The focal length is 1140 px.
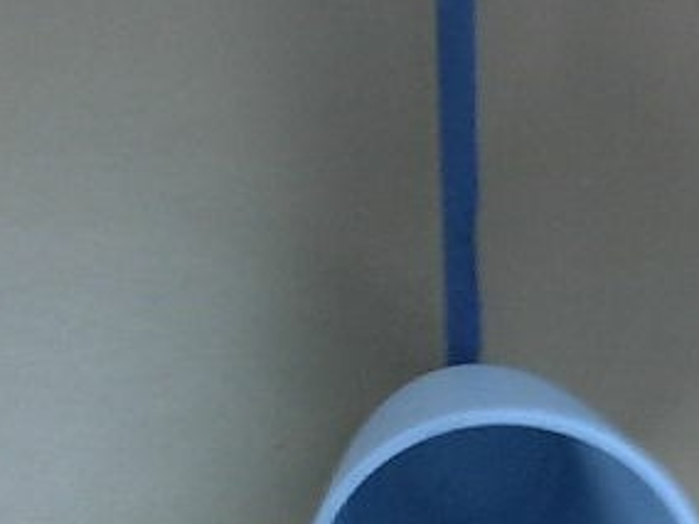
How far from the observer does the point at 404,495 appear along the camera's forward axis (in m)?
0.31

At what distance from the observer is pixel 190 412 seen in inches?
12.25

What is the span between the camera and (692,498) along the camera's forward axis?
305 millimetres

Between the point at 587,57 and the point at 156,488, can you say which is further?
the point at 156,488

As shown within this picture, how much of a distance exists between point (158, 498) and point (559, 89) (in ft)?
0.50

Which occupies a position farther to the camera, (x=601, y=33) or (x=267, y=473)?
(x=267, y=473)

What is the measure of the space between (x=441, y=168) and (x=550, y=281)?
0.135 ft

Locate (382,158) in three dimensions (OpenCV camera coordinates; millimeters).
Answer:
(9, -27, 299)

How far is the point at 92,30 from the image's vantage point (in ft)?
0.98

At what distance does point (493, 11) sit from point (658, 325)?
9.3 centimetres

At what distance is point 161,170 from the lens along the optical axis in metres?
0.30

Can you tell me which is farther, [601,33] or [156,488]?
[156,488]

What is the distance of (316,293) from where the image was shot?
305 millimetres

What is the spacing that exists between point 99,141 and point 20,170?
2.2 centimetres

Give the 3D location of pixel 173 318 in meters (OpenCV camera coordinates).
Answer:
(-0.046, 0.015, 0.308)

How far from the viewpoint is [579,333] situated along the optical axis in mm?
302

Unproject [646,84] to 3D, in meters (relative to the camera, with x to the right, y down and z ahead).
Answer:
(0.076, -0.045, 0.293)

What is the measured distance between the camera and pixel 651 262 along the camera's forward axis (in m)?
0.30

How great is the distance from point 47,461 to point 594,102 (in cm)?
17.4

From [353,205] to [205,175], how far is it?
0.04 meters

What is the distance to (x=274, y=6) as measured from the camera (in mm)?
296
